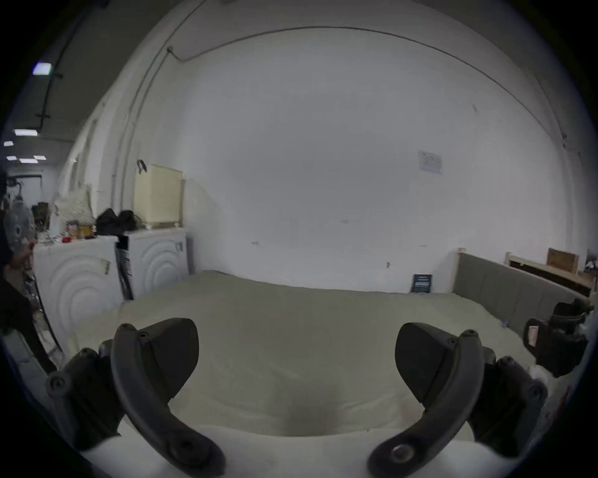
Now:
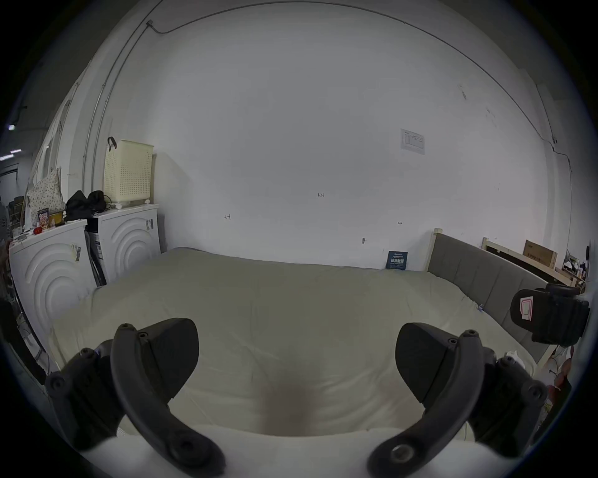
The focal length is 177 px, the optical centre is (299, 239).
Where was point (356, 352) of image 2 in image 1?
[379, 374]
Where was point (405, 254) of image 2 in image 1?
[429, 276]
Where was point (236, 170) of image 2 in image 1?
[263, 198]
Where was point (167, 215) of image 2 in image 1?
[195, 239]
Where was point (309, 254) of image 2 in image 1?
[334, 279]
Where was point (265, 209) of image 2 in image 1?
[292, 236]
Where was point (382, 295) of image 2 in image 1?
[406, 319]
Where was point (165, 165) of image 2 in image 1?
[194, 191]
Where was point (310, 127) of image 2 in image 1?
[332, 155]
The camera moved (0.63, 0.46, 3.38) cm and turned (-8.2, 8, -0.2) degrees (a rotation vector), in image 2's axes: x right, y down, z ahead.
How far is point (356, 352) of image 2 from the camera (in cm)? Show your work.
Match in image 1: (379, 374)
Lens distortion: too large to triangulate
Depth ≈ 45.8 cm
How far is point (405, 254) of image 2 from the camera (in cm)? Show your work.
Match in image 1: (429, 276)
Lens distortion: too large to triangulate
Depth ≈ 121.6 cm
